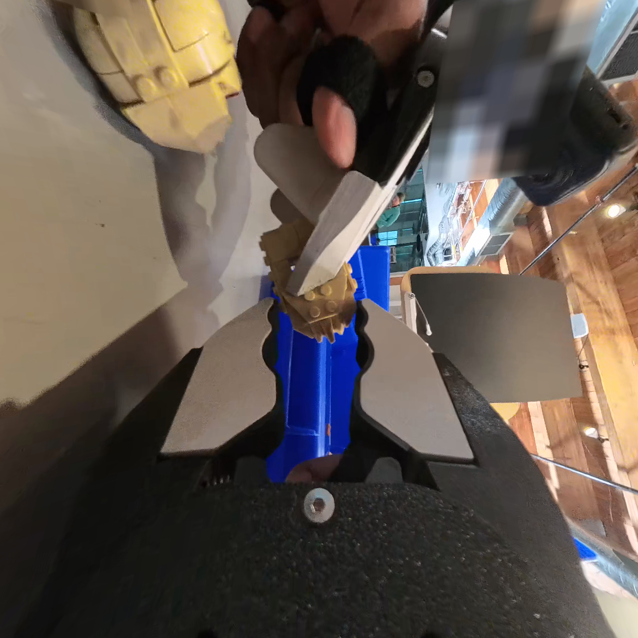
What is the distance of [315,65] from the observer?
0.10m

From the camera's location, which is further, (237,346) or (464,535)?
(237,346)

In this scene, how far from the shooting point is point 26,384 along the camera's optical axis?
71mm

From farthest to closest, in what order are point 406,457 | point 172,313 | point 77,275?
point 172,313 > point 77,275 > point 406,457

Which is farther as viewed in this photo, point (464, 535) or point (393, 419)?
point (393, 419)

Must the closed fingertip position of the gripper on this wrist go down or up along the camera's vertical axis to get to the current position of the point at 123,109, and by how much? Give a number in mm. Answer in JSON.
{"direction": "up", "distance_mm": 64}

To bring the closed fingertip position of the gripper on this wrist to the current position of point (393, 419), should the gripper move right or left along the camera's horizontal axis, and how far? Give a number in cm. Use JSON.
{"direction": "right", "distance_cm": 2.0}

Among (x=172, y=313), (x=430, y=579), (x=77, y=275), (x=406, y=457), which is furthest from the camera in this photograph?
(x=172, y=313)

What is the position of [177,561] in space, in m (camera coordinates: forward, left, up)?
(0.043, 0.023, -0.039)

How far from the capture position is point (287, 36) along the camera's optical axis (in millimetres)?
123

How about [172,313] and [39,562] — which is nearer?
[39,562]

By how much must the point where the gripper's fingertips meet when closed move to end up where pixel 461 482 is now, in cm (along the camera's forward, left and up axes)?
(-8.6, -3.1, -4.4)

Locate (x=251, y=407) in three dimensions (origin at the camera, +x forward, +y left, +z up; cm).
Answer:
(7.2, 1.8, -2.4)

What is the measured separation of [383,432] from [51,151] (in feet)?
0.41

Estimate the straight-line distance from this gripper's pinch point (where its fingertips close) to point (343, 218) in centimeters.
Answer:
5.2

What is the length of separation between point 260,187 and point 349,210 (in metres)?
0.15

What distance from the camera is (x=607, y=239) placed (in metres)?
3.00

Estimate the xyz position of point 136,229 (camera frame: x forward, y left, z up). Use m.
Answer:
(0.107, 0.073, 0.036)

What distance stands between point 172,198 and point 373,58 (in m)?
0.10

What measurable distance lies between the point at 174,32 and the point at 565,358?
0.86 meters

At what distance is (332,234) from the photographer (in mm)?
106

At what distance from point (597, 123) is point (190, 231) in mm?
193

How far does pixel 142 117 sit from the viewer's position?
9.5cm

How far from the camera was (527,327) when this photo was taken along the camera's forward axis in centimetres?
62.2

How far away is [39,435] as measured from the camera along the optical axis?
0.240 feet

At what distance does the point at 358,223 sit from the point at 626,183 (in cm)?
427.7

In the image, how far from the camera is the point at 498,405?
0.56 m
